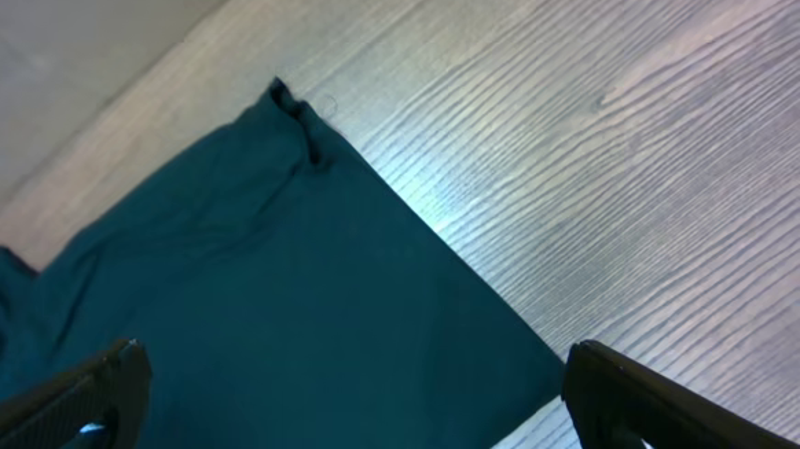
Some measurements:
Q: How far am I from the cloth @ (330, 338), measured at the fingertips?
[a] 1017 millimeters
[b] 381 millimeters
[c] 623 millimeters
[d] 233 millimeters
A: [b] 381 millimeters
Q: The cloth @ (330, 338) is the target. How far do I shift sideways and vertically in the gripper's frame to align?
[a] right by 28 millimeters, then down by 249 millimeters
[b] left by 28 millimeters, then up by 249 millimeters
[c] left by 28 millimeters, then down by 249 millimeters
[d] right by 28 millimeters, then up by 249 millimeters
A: [c] left by 28 millimeters, then down by 249 millimeters
